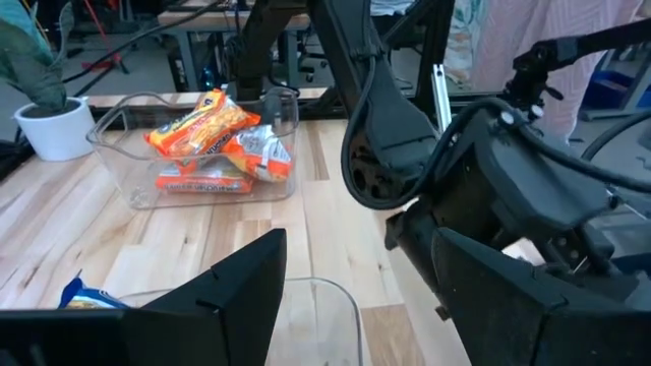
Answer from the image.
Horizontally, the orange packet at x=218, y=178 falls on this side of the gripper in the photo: left
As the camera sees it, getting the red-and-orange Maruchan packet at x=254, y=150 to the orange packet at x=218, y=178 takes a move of 0.052 m left, 0.037 m down and 0.007 m forward.
